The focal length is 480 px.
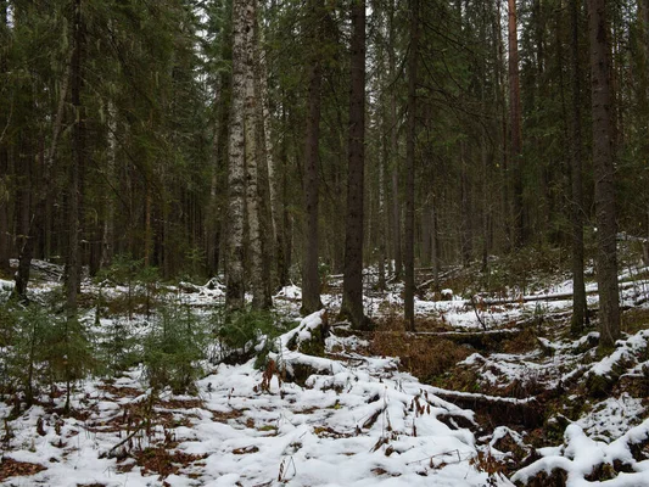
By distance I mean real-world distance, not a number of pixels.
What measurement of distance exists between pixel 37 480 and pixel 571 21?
30.7 ft

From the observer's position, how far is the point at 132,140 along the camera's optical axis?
10.4m

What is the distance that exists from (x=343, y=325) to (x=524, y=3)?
2071 centimetres

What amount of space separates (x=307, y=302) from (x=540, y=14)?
8.70 m

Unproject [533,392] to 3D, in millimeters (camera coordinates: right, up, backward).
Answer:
(2516, -1793, -5776)

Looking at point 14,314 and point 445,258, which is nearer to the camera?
point 14,314

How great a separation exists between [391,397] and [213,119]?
1891 centimetres

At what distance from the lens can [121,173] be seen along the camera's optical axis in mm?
16290

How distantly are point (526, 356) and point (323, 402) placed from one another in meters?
3.68

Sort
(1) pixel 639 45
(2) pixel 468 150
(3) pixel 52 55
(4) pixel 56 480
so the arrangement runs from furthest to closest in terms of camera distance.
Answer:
(2) pixel 468 150 > (1) pixel 639 45 > (3) pixel 52 55 > (4) pixel 56 480

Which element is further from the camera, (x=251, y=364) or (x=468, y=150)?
(x=468, y=150)

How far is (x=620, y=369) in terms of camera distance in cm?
519

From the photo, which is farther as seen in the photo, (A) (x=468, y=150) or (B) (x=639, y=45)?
(A) (x=468, y=150)

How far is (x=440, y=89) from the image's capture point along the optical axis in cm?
984

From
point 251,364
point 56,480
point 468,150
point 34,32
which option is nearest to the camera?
point 56,480

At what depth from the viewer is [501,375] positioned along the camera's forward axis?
6559 millimetres

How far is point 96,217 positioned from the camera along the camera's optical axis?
435 inches

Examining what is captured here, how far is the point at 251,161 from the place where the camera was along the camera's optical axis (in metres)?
9.98

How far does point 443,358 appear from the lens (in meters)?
7.72

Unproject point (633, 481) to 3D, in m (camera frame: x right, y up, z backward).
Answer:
(1.85, -1.43, -2.89)

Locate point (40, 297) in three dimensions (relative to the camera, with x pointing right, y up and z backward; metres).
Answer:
(-6.34, -1.21, -10.53)

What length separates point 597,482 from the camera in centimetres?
298

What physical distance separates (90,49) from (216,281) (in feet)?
37.4
